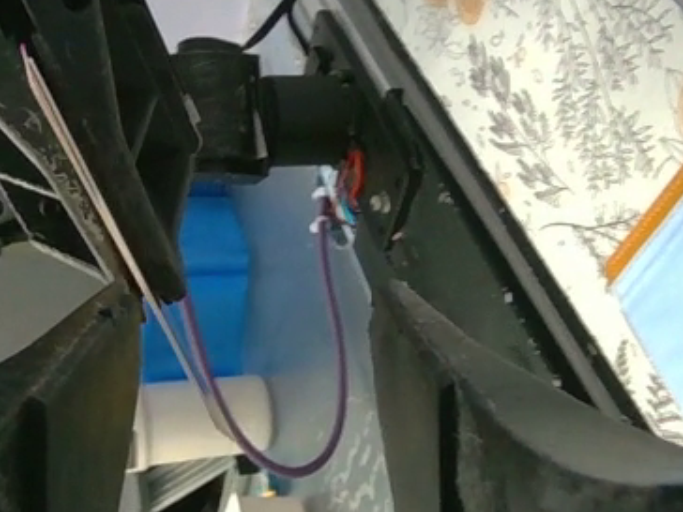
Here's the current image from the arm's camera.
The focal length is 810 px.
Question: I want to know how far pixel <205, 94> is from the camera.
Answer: 19.0 inches

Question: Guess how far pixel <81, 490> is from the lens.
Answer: 3.6 inches

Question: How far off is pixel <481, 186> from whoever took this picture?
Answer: 16.8 inches

